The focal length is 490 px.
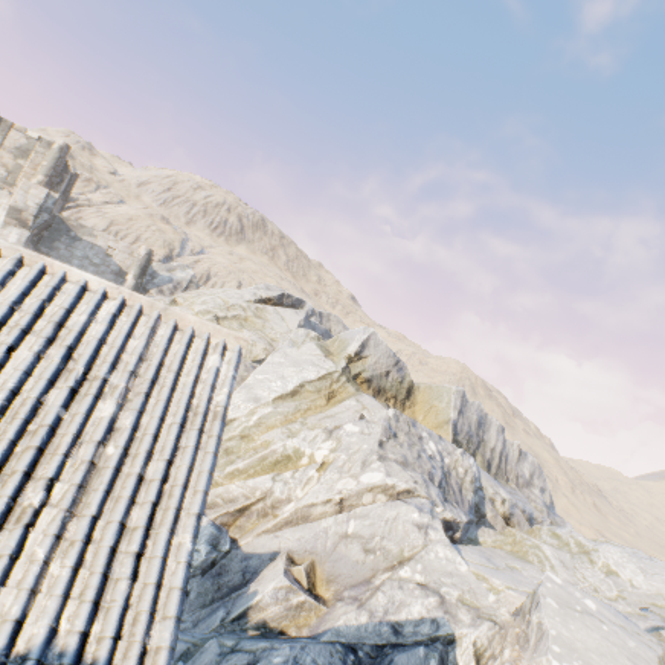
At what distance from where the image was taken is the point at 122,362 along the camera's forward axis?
4845 millimetres

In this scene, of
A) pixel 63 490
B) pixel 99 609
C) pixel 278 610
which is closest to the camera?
pixel 99 609

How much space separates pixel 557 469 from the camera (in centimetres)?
6856

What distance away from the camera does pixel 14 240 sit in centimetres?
3275

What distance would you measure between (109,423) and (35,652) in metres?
1.69

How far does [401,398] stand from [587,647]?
20.5 metres

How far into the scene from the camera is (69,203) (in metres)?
77.7

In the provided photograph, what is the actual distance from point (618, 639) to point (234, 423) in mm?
19425

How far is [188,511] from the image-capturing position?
418 centimetres

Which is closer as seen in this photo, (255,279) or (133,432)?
(133,432)

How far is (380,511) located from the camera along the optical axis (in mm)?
14299

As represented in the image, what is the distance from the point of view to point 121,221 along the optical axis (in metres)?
75.5

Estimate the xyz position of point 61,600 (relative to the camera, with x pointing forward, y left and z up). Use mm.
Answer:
(3341, 1752, -1763)

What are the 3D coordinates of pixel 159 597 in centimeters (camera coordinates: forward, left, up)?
(365, 124, -194)

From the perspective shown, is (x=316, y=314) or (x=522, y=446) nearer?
(x=316, y=314)

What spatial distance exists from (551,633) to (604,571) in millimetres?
8685

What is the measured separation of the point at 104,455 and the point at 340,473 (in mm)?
13038

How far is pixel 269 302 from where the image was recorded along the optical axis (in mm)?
40806

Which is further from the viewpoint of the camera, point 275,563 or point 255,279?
point 255,279

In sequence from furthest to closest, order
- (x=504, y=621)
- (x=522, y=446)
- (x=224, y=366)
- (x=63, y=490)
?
(x=522, y=446) → (x=504, y=621) → (x=224, y=366) → (x=63, y=490)

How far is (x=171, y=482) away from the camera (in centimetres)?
428

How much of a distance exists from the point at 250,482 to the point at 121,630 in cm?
1419

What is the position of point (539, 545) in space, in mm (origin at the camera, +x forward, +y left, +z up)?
(18364, -8178, -8404)
